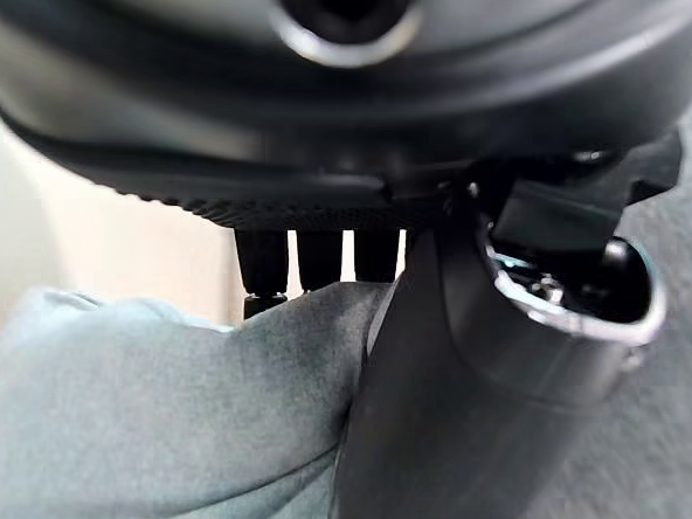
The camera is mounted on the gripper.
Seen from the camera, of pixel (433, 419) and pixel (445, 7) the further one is pixel (433, 419).
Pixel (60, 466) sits 11 centimeters from the camera.
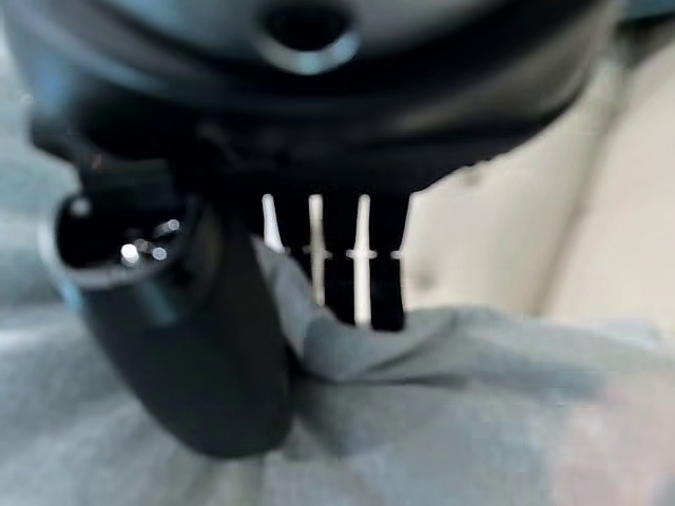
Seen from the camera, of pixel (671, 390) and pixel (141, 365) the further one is pixel (671, 390).
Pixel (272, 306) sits 8 centimeters from the camera.
